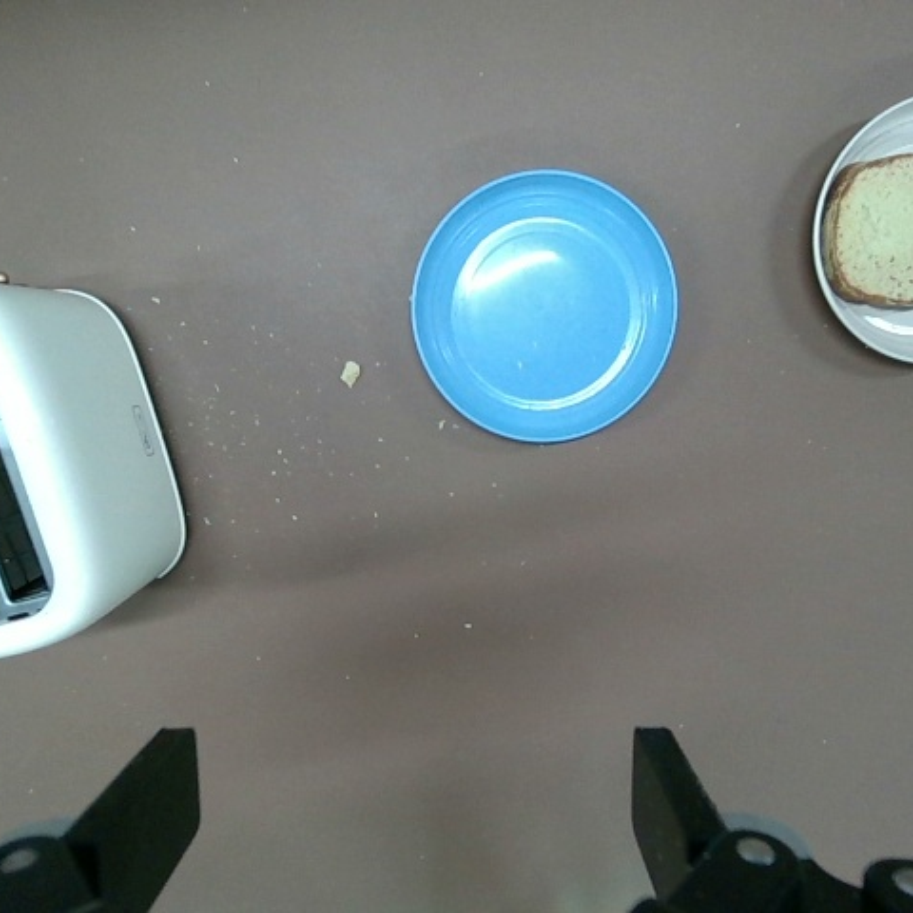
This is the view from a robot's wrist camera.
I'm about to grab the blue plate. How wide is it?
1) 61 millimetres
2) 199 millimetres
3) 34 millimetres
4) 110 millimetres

2

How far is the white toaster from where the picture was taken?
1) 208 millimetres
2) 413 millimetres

2

